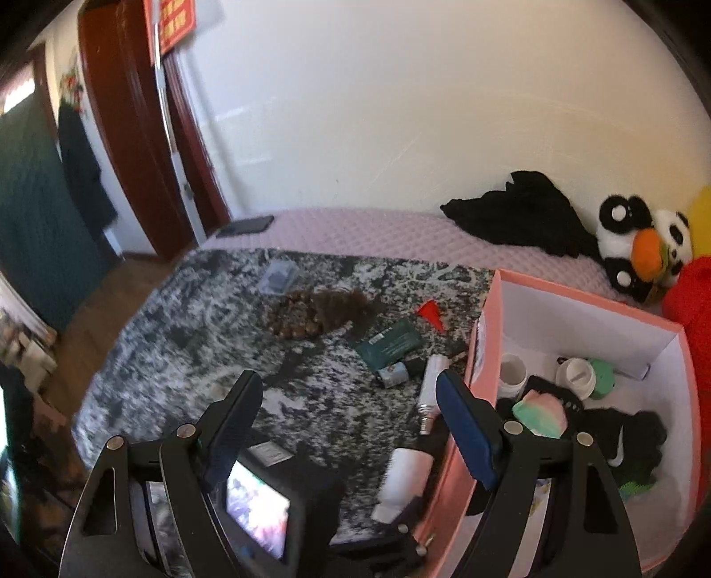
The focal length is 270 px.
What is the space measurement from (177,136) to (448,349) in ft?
3.408

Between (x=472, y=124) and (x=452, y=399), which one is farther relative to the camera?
(x=472, y=124)

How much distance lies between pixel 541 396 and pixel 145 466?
0.351 m

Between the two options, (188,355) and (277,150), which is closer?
(188,355)

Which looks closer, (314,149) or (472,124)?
(472,124)

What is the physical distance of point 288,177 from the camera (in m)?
0.762

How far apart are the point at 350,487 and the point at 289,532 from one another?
0.091 metres

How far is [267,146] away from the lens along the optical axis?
0.701 meters

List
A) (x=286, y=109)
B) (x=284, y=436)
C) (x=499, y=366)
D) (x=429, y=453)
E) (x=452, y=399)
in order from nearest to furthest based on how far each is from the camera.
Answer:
(x=452, y=399), (x=499, y=366), (x=429, y=453), (x=284, y=436), (x=286, y=109)

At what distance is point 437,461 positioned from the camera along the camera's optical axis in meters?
0.260

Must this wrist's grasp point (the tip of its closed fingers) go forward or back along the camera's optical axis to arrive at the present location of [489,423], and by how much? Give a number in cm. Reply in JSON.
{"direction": "back", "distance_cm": 5.6}

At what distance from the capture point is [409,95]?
0.477 metres

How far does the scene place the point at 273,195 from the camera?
833 mm

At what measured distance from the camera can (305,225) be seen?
656mm

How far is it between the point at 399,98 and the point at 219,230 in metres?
0.614

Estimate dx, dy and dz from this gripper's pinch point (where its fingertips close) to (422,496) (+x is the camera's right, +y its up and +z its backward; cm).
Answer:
(7.3, -16.5, -9.4)

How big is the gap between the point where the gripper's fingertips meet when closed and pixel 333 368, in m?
0.248

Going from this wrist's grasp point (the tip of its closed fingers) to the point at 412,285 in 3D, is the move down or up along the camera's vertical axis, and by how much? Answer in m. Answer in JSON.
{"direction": "up", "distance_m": 0.065}

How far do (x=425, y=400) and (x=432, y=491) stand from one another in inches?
4.26

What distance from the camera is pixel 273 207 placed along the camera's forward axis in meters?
0.871

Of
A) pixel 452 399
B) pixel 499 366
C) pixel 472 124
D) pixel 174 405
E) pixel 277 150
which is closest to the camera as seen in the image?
pixel 452 399

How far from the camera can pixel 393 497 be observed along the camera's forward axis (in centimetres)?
21.4

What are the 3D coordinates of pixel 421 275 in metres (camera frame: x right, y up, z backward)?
(0.122, 0.045, -0.464)

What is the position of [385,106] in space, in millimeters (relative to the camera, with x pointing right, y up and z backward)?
(79, 456, -517)

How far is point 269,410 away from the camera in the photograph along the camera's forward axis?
0.335 metres

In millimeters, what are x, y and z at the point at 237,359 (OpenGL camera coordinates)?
(-179, -91, -399)

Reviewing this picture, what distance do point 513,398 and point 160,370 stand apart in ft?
1.809
